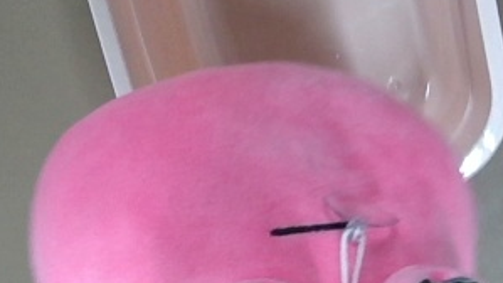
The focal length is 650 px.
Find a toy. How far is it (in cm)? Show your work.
Pixel: (258, 224)
Edge pixels: (32, 257), (473, 262)
Span in pixels = sqrt((473 - 32)**2 + (262 - 257)**2) = 441 px
Actual span ~ 14.5 cm
Depth = focal length * actual span / span in pixels = 650 * 14.5 / 441 = 21.4 cm
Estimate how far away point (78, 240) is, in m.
0.210
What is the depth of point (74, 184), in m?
0.215
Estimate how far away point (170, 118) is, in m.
0.220
